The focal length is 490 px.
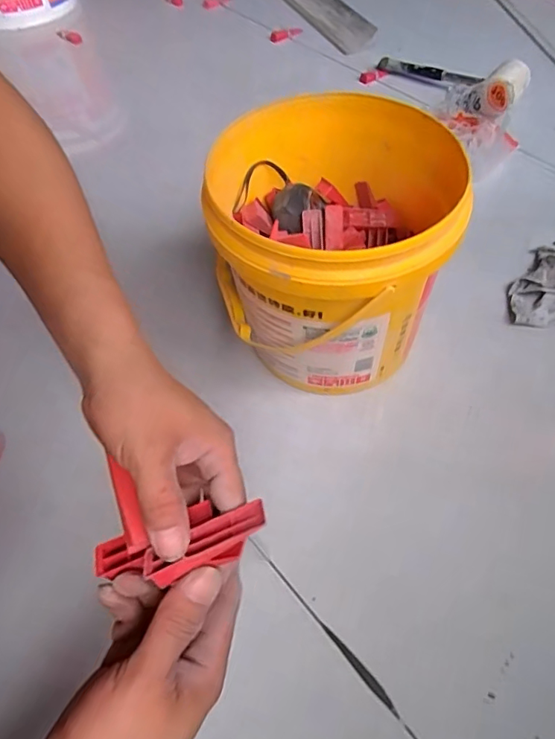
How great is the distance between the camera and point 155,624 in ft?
0.91

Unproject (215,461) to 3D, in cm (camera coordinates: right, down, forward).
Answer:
(-3.7, 5.5, 31.2)

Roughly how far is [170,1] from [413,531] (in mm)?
1352

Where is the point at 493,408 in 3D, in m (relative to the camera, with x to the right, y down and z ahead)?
(0.247, 0.044, 0.550)

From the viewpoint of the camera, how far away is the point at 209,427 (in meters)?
0.31

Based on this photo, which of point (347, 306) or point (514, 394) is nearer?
point (347, 306)

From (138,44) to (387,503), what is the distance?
1.29 m

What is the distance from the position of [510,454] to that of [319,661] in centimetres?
27.8

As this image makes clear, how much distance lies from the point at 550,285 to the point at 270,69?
847mm

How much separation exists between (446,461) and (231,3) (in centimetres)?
124.7

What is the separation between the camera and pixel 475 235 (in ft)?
2.41

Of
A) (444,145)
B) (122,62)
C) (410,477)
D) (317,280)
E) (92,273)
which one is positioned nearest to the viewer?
(92,273)

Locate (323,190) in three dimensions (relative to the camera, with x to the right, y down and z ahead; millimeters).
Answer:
(53, -202, 541)

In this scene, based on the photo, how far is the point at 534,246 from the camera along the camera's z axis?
2.292 ft

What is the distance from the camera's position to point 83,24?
1255 millimetres

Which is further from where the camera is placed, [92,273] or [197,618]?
[92,273]

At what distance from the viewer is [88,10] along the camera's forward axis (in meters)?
1.33

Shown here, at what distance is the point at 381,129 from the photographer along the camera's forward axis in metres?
0.50

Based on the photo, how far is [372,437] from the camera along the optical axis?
1.842 feet

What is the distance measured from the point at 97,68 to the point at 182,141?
300 mm

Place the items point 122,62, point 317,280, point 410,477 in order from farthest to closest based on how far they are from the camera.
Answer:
point 122,62 > point 410,477 > point 317,280

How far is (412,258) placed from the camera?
1.276ft

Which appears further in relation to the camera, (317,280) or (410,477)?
(410,477)
